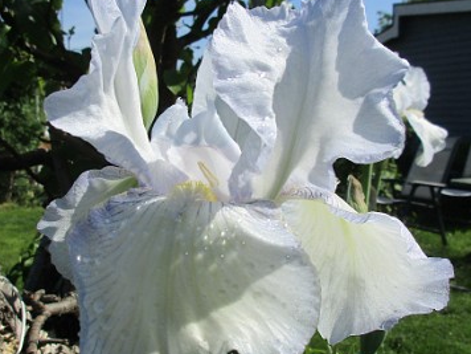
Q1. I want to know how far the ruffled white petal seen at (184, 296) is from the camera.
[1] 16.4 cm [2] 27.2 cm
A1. [2] 27.2 cm

